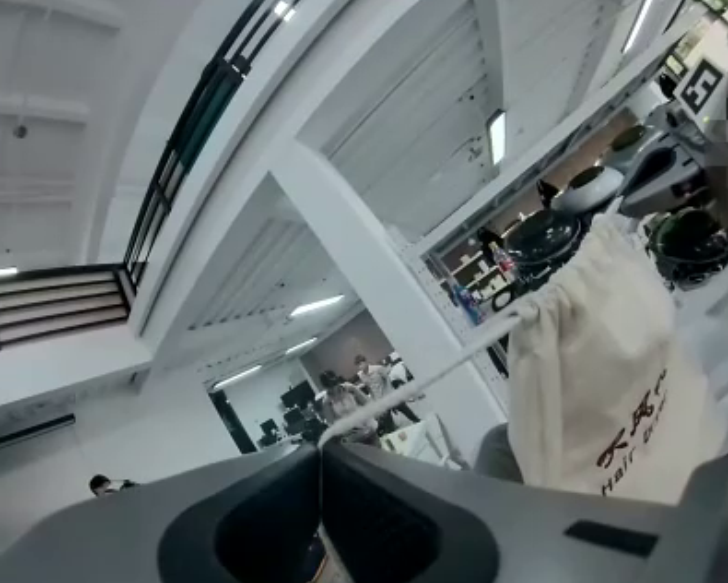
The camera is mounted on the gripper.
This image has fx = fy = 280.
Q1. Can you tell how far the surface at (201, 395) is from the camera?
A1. It's 356.2 cm away.

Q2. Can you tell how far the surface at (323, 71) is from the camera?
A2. It's 112.5 cm away.

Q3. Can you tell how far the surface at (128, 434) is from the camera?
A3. It's 237.6 cm away.

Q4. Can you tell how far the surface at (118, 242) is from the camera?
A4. It's 367.8 cm away.

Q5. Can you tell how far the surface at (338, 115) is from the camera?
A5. It's 129.5 cm away.

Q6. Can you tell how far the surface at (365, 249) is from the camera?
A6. It's 117.6 cm away.

